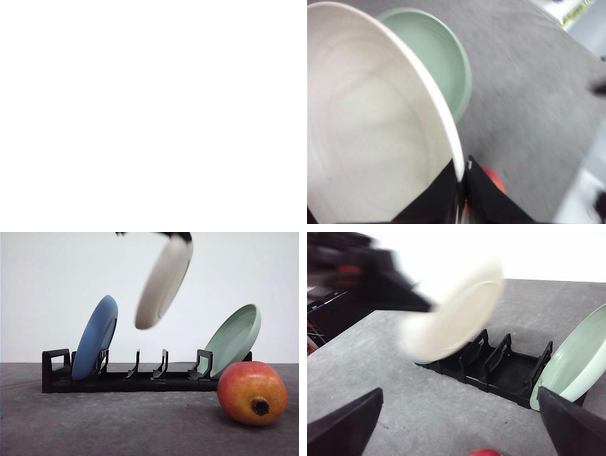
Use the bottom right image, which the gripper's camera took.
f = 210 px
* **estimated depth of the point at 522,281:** 75 centimetres
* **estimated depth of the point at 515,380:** 43 centimetres
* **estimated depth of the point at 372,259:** 19 centimetres
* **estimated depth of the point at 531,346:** 50 centimetres
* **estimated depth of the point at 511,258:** 74 centimetres
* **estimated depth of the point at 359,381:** 58 centimetres
